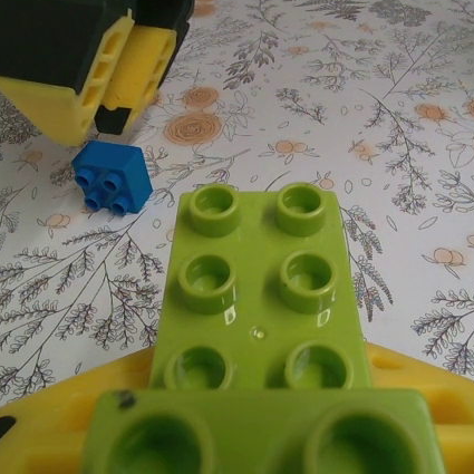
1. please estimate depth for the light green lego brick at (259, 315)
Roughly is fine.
3 inches, roughly.
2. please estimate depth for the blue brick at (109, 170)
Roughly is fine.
8 inches, roughly.
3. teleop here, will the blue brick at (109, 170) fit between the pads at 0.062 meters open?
yes
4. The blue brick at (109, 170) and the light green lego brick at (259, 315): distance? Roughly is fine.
Looks like 7 inches.
